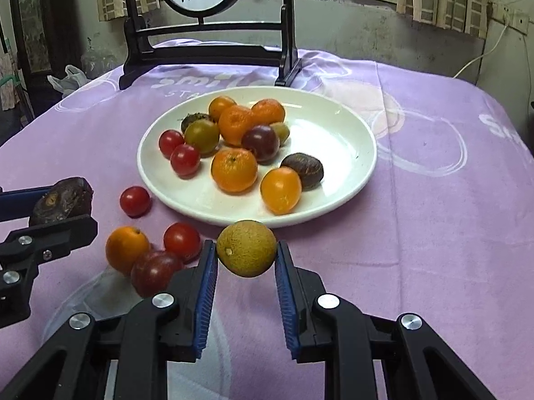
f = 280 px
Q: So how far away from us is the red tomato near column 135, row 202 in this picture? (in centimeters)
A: 24.7 cm.
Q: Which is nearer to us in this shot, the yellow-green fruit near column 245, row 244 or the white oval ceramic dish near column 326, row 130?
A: The yellow-green fruit.
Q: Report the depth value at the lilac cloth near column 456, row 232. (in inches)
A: 8.0 in.
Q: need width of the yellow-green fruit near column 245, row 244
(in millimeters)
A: 24 mm.
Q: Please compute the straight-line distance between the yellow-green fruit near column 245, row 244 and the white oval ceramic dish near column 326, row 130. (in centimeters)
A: 25.8 cm.
